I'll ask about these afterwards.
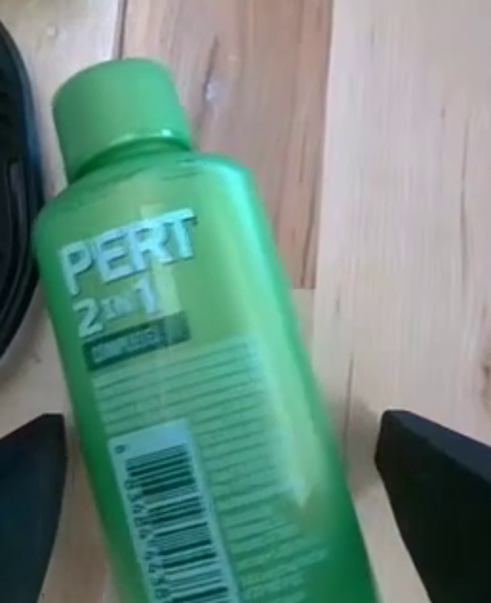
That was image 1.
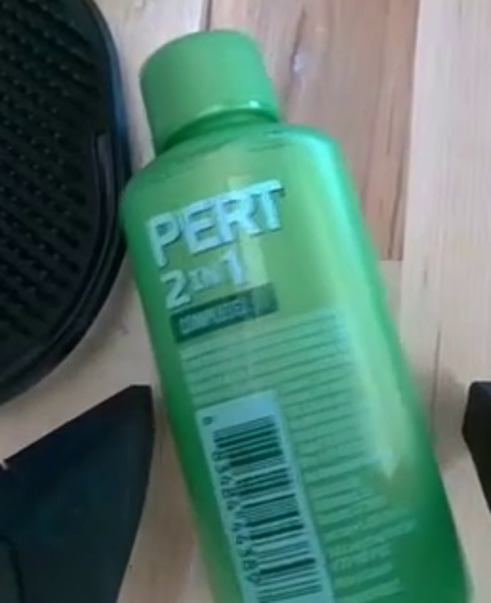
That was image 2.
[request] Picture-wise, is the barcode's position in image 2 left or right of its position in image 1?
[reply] right
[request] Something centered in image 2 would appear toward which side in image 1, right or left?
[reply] left
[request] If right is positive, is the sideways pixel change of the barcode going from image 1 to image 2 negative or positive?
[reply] positive
